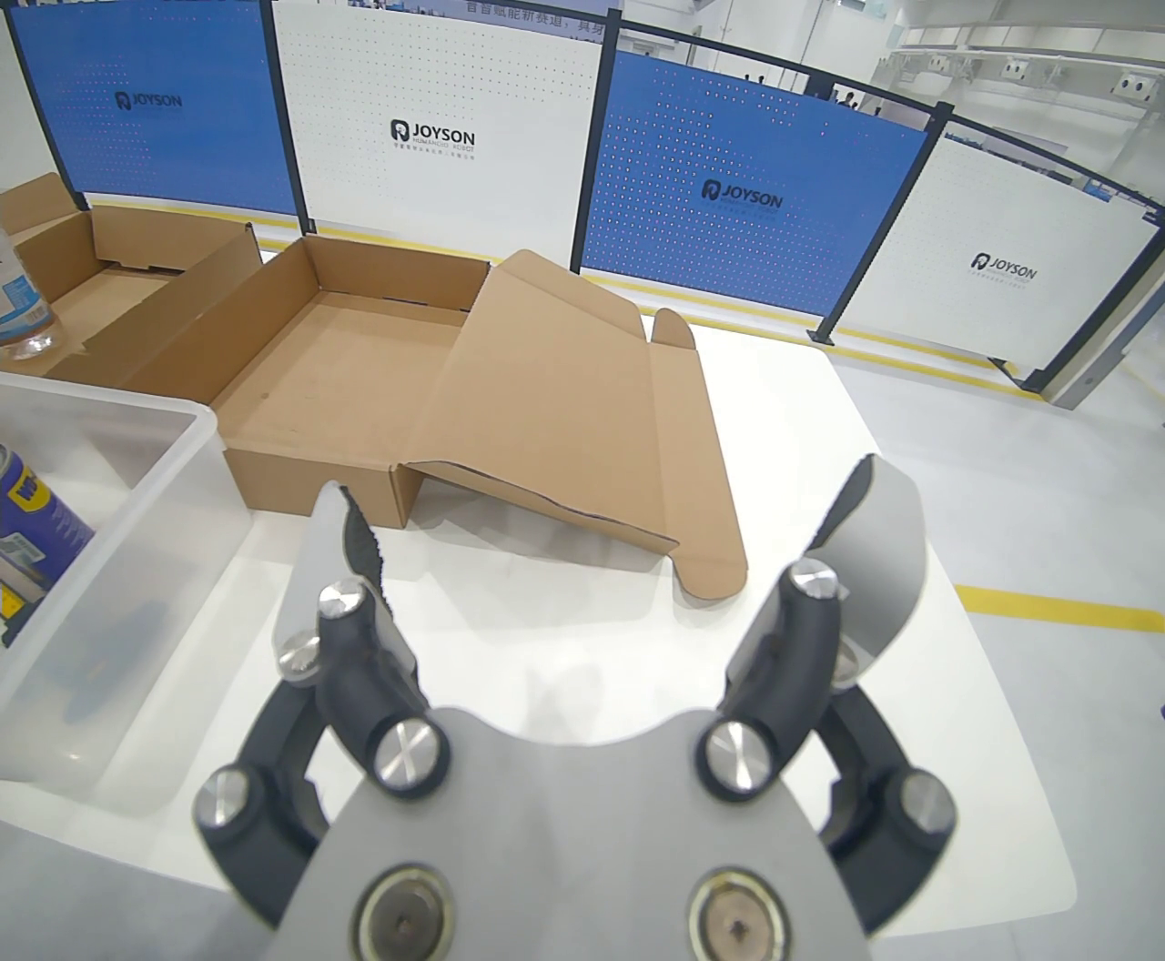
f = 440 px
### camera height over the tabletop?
28.4 cm

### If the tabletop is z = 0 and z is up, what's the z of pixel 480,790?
21.3 cm

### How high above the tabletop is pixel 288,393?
0.0 cm

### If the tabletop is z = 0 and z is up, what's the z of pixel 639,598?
0.0 cm

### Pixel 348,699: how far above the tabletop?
20.4 cm

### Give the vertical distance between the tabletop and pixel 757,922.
22.1 cm

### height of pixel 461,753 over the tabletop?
21.2 cm

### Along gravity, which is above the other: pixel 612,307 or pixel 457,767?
Pixel 457,767

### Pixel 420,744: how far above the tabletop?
21.4 cm

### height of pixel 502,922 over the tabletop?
21.6 cm

